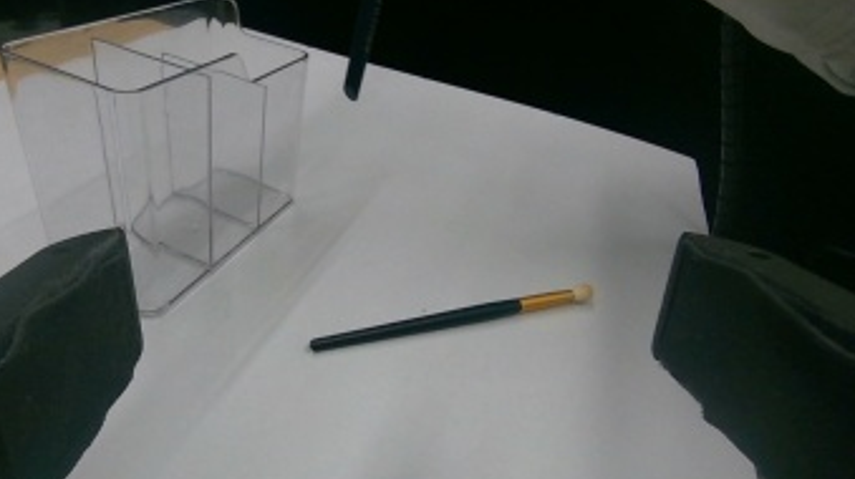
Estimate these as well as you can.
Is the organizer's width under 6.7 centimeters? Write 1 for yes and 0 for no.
0

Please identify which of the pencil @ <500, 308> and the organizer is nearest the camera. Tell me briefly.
The organizer is closer.

